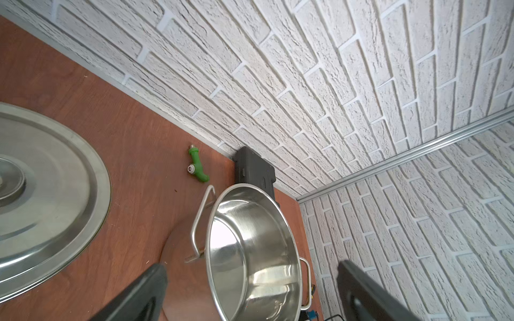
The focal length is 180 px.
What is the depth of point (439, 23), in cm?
41.0
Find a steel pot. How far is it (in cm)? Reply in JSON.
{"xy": [238, 280], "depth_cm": 46.5}
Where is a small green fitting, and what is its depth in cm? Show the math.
Pixel: (195, 168)
Endpoints: (189, 149), (201, 181)
Apparent size = sqrt((201 - 189)^2 + (181 - 149)^2) = 34 px
Physical size ≈ 9.2 cm
Distance from the camera = focal length * physical size / apparent size = 180 * 9.2 / 34 = 48.7 cm
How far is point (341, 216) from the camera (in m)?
0.821
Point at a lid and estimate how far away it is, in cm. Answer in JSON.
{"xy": [54, 176], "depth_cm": 27.9}
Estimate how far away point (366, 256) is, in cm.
70.7
